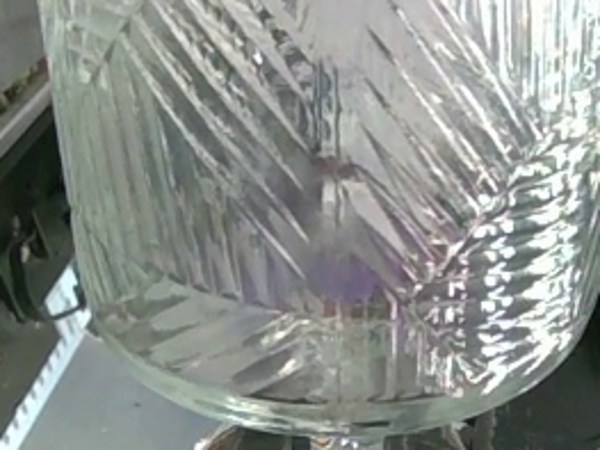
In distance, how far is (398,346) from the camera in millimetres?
99

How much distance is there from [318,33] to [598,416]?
0.105m

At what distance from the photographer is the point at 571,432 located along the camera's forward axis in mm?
158

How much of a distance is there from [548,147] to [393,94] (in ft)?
0.058

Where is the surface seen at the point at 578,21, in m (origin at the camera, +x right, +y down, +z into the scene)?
(0.026, -0.019, 0.089)

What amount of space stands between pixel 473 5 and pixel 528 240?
2.6 cm

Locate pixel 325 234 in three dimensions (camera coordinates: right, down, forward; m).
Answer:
(0.003, 0.001, 0.092)

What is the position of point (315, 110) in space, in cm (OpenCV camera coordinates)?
(0.2, -1.0, 8.7)

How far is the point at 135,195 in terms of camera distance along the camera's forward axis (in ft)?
0.313

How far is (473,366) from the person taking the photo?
10.2cm

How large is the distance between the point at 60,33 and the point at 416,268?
40 mm

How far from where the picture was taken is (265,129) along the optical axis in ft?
0.288

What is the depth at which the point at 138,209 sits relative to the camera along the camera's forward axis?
0.096 meters

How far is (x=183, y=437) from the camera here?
2.273 feet

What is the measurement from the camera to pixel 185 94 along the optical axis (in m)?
0.088

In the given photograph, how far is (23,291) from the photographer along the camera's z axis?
500mm

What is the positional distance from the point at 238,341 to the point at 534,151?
3.5 centimetres
